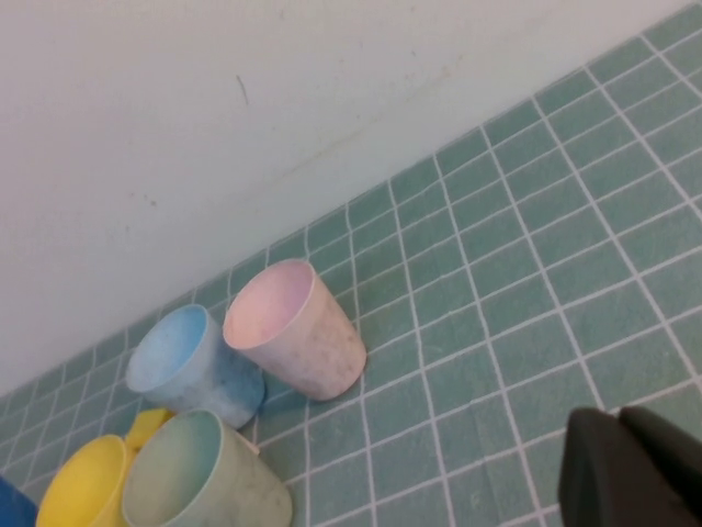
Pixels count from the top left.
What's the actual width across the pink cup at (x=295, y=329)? 6.5 centimeters, roughly.
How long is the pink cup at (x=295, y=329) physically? I'd put the pink cup at (x=295, y=329) at 10.3 centimeters.
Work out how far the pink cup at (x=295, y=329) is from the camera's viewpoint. Maybe 41.0 centimeters.
